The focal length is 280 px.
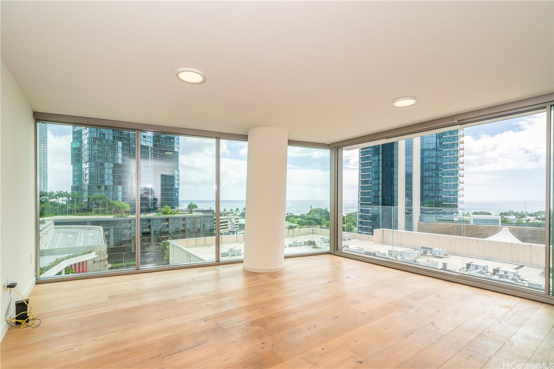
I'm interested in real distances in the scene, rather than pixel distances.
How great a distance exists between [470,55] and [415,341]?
243 cm

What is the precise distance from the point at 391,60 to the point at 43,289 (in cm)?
491

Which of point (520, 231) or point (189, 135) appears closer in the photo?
point (520, 231)

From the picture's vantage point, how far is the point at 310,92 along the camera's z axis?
10.1 feet

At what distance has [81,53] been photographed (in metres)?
2.26

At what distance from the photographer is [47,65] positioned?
2473 millimetres

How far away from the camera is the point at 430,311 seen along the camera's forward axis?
117 inches

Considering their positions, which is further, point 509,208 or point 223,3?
point 509,208

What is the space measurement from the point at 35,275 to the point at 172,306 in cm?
231

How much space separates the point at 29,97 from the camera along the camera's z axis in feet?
10.7

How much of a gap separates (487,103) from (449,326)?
8.77 feet

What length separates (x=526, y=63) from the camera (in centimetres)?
241

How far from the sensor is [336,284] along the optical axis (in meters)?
3.91

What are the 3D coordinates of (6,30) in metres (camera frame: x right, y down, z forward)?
(-1.91, -1.08, 1.96)

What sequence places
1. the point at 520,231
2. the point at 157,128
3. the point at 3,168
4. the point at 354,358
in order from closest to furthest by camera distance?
the point at 354,358 < the point at 3,168 < the point at 520,231 < the point at 157,128

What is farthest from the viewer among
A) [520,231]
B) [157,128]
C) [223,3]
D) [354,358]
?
[157,128]

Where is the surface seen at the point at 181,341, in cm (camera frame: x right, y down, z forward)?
(-81, 134, 238)

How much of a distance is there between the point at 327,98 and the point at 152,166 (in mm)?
3111

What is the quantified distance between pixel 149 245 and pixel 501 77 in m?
5.12

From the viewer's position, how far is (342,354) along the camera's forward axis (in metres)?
2.18

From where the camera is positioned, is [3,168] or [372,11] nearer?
[372,11]

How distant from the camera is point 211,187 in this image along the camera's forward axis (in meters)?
5.10

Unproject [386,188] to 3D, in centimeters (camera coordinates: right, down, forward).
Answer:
(212, 8, 537)
